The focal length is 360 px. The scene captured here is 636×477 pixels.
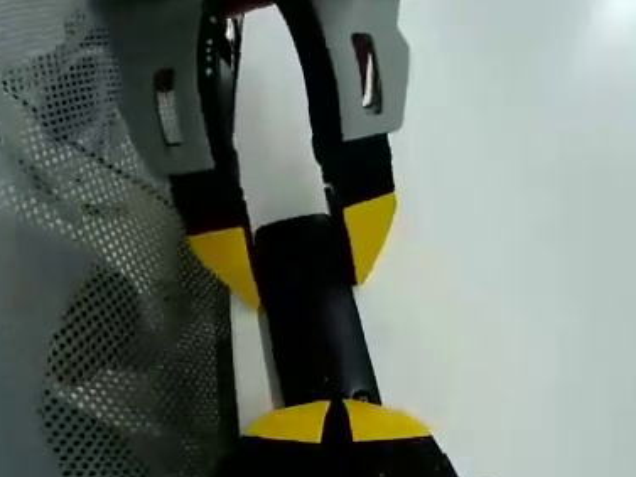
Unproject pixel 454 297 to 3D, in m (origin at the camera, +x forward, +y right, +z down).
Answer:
(0.158, 0.065, 0.028)

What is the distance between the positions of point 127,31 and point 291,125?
139 mm

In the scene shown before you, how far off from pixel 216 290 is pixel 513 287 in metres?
0.15

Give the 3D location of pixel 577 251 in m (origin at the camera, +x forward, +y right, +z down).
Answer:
(0.164, 0.148, 0.008)

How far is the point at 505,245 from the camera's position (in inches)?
6.63

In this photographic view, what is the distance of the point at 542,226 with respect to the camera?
0.17 meters

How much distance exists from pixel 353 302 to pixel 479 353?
0.06m

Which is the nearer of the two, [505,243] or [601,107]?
[505,243]

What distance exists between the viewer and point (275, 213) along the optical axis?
18.2cm

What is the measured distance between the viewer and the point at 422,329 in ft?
0.50

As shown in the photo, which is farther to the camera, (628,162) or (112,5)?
(628,162)

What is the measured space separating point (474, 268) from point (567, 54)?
0.28m

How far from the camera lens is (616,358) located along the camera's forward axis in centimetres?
13.4

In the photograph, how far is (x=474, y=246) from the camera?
0.555 feet

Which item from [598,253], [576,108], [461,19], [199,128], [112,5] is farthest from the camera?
[461,19]

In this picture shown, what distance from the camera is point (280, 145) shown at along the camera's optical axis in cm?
20.3

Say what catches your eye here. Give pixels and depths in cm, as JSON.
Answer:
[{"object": "table", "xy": [557, 208], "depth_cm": 17.7}, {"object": "remote", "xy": [312, 300], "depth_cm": 14.5}]

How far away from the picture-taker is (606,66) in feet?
0.83
